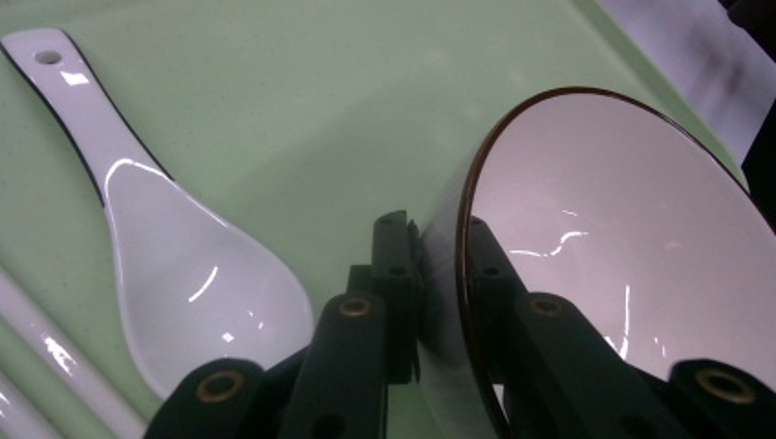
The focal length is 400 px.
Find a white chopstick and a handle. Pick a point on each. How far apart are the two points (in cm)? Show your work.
White chopstick: pixel (22, 315), depth ≈ 10.1 cm
Handle: pixel (41, 50), depth ≈ 12.2 cm
Difference in the image plane ≈ 7.8 cm
Depth difference = 12.2 − 10.1 = 2.1 cm
Distance = √(difference in the image plane² + depth difference²) = √(7.8² + 2.1²) = 8.1 cm
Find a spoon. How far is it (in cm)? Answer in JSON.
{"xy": [215, 304], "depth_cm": 12.1}
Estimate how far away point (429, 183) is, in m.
0.170
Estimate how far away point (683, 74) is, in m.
0.300
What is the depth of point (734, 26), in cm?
36.9
